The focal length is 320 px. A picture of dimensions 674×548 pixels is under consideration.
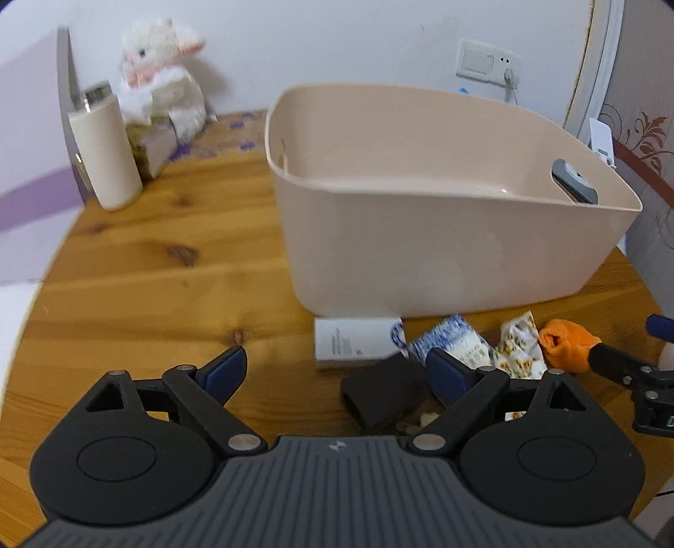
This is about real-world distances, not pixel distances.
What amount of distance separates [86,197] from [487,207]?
67.2 centimetres

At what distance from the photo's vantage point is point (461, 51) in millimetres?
490

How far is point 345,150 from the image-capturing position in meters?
0.310

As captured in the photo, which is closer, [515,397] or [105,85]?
[515,397]

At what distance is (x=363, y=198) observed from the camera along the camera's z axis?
130 mm

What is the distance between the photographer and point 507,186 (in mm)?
342

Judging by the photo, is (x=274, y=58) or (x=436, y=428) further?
(x=274, y=58)

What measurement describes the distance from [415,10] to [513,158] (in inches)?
14.89

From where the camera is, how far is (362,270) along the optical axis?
0.170 metres

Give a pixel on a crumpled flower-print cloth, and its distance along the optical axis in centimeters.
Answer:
(518,346), 16.3 centimeters

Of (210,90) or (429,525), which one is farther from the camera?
(210,90)

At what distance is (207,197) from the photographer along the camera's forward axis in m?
0.326

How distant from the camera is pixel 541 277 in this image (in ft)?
0.638

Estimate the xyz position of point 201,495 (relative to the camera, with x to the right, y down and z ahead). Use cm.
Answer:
(-2.4, 3.9, 4.2)

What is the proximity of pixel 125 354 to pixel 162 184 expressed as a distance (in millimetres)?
244

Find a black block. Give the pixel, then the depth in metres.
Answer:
(383, 396), 0.156 metres

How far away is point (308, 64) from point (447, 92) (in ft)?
1.115

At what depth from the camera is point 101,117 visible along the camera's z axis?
23.5cm

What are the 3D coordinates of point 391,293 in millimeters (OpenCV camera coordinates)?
(32, 12, 188)
